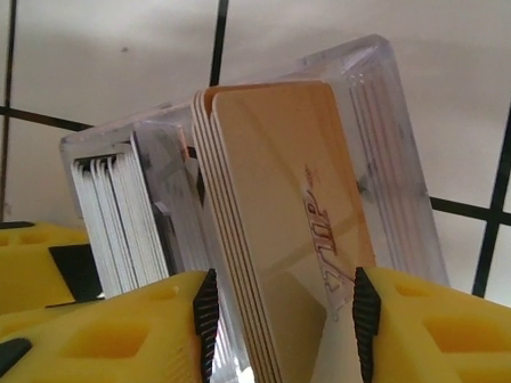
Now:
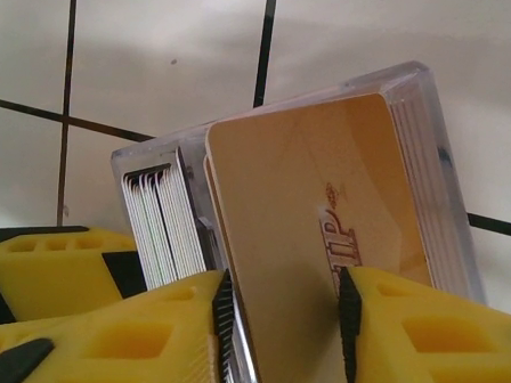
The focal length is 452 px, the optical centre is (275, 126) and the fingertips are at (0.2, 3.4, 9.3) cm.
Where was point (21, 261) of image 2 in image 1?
out of view
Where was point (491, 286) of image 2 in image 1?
[449, 267]
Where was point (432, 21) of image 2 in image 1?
[385, 9]
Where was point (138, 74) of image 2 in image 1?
[87, 63]
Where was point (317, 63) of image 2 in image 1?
[274, 50]
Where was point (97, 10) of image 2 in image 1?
out of view
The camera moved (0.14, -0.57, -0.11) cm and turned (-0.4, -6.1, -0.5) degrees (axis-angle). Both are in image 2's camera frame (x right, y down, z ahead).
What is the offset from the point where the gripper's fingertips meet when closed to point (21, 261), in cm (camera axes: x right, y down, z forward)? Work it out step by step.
Match in image 1: out of view, so can't triangulate
Estimated depth: about 15.9 cm
Right of the camera: about -9.1 cm
Down from the camera: about 4.8 cm
Offset = (right, down, depth) - fingertips = (-9.1, 4.8, 15.9) - (0.2, 3.4, 9.3) = (-9.3, 1.4, 6.6) cm
Would the fingertips close on that exact spot? no
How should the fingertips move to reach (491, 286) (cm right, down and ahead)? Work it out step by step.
Match in image 1: (449, 267)
Lens distortion: too large to triangulate
Estimated depth: about 13.8 cm
Right of the camera = (x - centre x) * depth / focal length = (491 - 275) * 13.8 / 452 = 6.6 cm
Down from the camera = (y - centre y) * depth / focal length = (286 - 126) * 13.8 / 452 = 4.9 cm
Offset = (right, down, depth) - fingertips = (6.6, 4.9, 13.8) - (0.2, 3.4, 9.3) = (6.4, 1.5, 4.5) cm
Would the fingertips close on that exact spot? no
